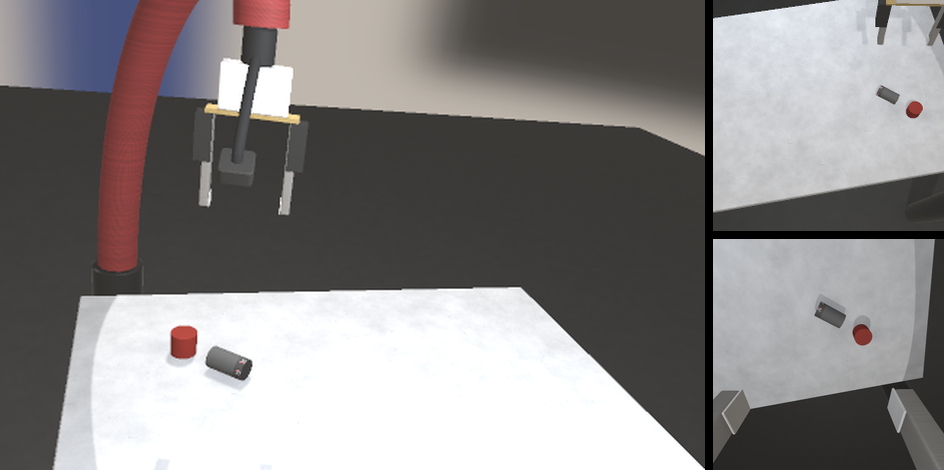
- closer: the spot at column 810, row 429 or the battery at pixel column 830, row 315: the battery at pixel column 830, row 315
- distance from camera to the spot at column 804, row 276: 0.299 m
- the cylinder at pixel column 862, row 334 → the spot at column 834, row 426 length: 1.458 m
